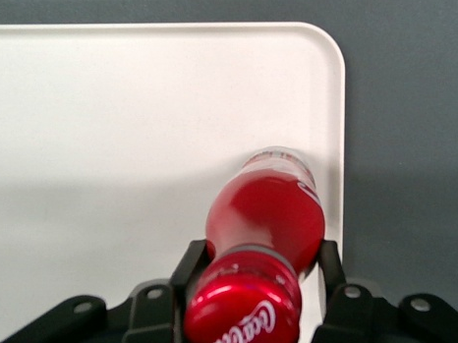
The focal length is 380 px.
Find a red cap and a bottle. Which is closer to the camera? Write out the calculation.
Red cap: pixel (242, 318), depth: about 9.2 cm
Bottle: pixel (265, 217), depth: about 14.2 cm
Depths: 9.2 < 14.2
Answer: red cap
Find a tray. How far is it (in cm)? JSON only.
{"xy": [106, 132], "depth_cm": 28.7}
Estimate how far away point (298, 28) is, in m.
0.275
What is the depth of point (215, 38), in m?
0.279
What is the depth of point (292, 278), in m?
0.108
